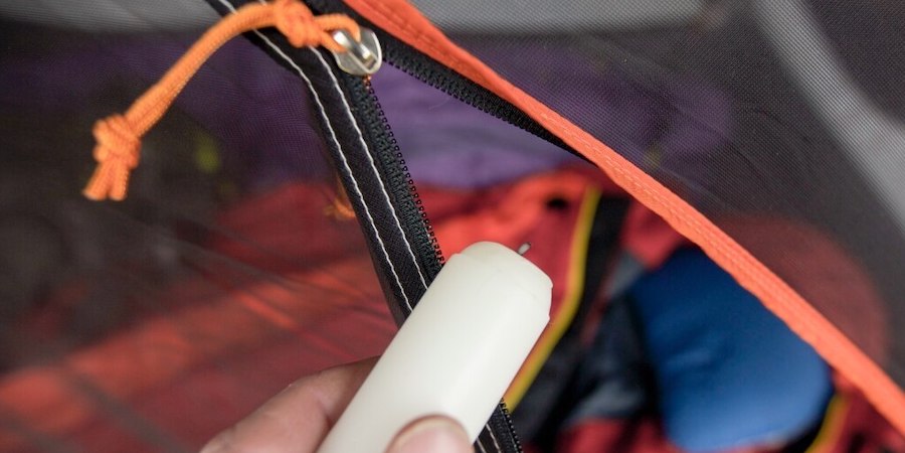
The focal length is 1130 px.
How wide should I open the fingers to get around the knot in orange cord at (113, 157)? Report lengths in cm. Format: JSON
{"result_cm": 0.9}
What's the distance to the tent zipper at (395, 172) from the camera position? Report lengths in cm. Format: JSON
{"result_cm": 25.7}
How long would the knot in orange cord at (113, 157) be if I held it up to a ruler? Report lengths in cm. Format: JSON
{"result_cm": 1.7}
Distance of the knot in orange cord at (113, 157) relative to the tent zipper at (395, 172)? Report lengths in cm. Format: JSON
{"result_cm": 6.2}
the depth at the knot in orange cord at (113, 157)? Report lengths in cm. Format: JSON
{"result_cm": 23.1}
